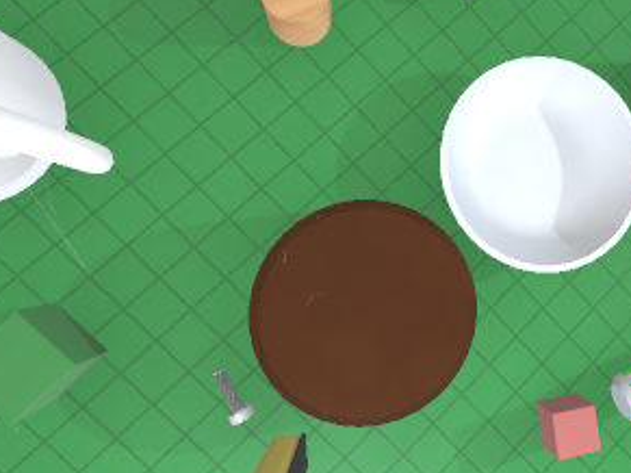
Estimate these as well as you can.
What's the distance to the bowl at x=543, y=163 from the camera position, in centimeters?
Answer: 23.2 centimeters, roughly.
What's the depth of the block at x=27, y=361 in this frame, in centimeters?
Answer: About 21.8 centimeters.
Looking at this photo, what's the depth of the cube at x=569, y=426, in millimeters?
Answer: 214 millimeters, roughly.
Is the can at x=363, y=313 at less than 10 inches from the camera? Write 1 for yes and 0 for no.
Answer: 1
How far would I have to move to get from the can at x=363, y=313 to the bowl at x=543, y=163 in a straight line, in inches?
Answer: Approximately 4.2 inches.
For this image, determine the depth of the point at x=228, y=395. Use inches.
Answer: Roughly 9.2 inches.
